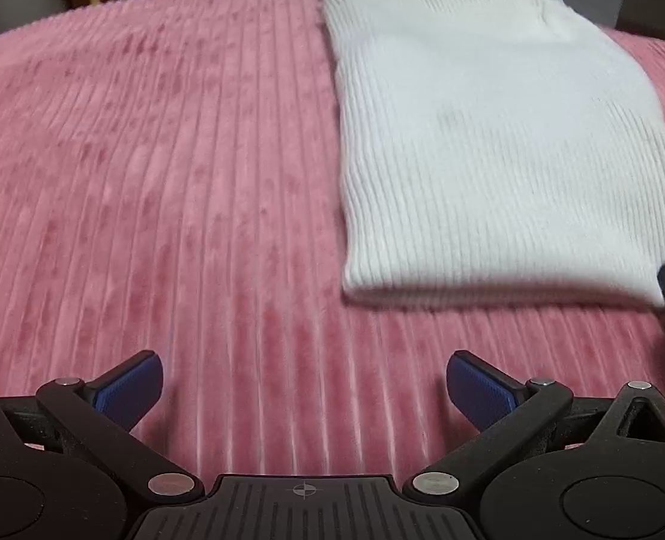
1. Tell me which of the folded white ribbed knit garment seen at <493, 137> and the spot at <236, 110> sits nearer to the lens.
The folded white ribbed knit garment seen at <493, 137>
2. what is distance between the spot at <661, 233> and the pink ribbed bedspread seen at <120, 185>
274 mm
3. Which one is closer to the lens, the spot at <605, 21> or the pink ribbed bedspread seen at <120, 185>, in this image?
The pink ribbed bedspread seen at <120, 185>
